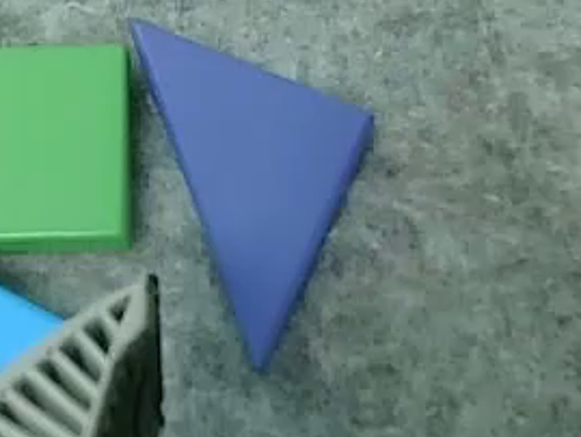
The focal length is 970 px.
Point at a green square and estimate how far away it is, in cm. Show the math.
Position in the image: (22, 146)
Edges: (22, 46), (22, 252)
Size in pixels = 252 - 46 = 206 px
Physical size ~ 3.6 cm
Distance from the camera = focal length * physical size / size in pixels = 970 * 3.6 / 206 = 17.0 cm
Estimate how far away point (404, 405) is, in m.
0.16
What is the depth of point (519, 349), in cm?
16.4
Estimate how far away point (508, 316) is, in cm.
16.6
